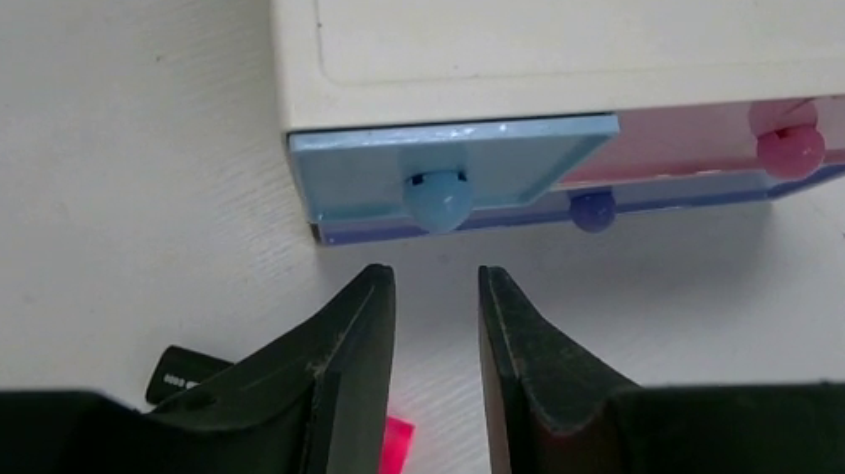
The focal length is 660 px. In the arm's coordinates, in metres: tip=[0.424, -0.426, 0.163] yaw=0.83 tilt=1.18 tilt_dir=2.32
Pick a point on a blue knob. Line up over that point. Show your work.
Blue knob: at (440, 197)
Going straight down, the gripper lands at: (390, 335)
Offset right in the image ≈ 0.003 m
Offset up in the image ≈ 0.025 m
Image right, in the arm's axes = (cos(yaw), sin(yaw)) = (cos(0.83), sin(0.83)) = (0.675, 0.738)
Image up, in the arm's axes = (-sin(yaw), cos(yaw)) = (-0.738, 0.675)
Move = offset right · image right + offset up · image up = 0.003 · (0.675, 0.738) + 0.025 · (-0.738, 0.675) = (-0.016, 0.019) m
Target = tip + move = (0.424, -0.426) + (-0.016, 0.019) = (0.408, -0.407) m
Length of the move = √((-0.016)² + 0.019²) = 0.025 m
Already lined up (within 0.02 m)? 0.025 ≥ 0.02, so no
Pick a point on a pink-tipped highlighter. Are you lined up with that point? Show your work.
Pink-tipped highlighter: at (406, 431)
Going straight down, the gripper lands at: (390, 335)
Offset right in the image ≈ 0.006 m
Offset up in the image ≈ -0.039 m
Image right, in the arm's axes = (cos(yaw), sin(yaw)) = (cos(0.83), sin(0.83)) = (0.675, 0.738)
Image up, in the arm's axes = (-sin(yaw), cos(yaw)) = (-0.738, 0.675)
Move = offset right · image right + offset up · image up = 0.006 · (0.675, 0.738) + (-0.039) · (-0.738, 0.675) = (0.033, -0.022) m
Target = tip + move = (0.424, -0.426) + (0.033, -0.022) = (0.457, -0.448) m
Length of the move = √(0.033² + (-0.022)²) = 0.040 m
Lined up (within 0.02 m)? 0.040 ≥ 0.02, so no
